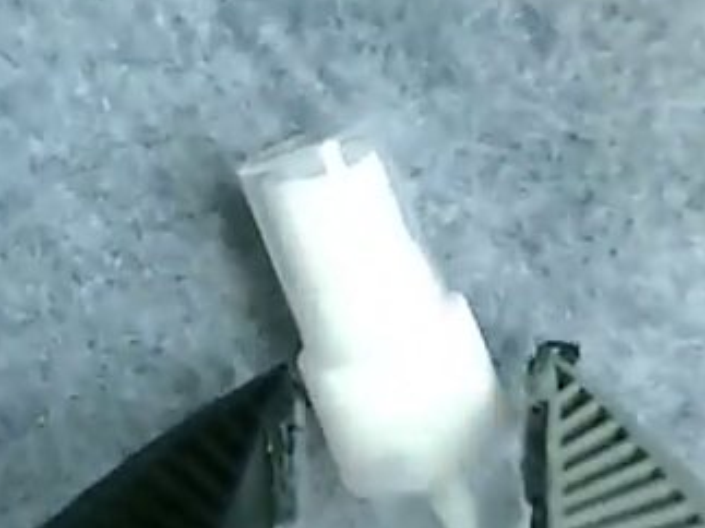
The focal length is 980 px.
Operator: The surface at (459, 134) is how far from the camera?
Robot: 12 cm
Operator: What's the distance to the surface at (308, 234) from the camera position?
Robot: 11 cm
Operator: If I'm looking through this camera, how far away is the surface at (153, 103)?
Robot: 12 cm
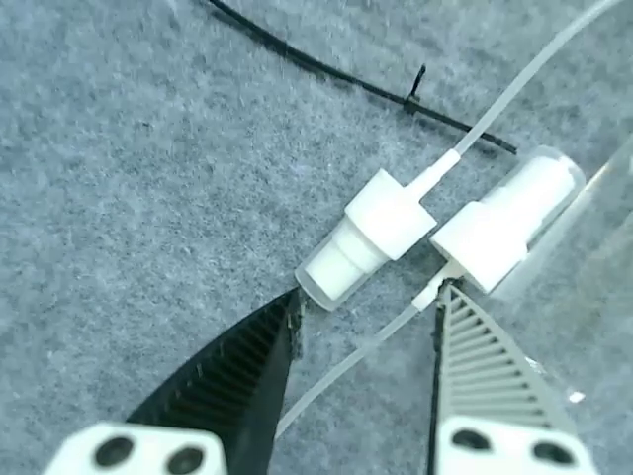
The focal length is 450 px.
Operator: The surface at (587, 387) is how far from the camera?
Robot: 15 cm
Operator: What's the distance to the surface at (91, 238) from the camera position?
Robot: 15 cm
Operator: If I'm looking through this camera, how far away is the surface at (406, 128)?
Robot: 14 cm
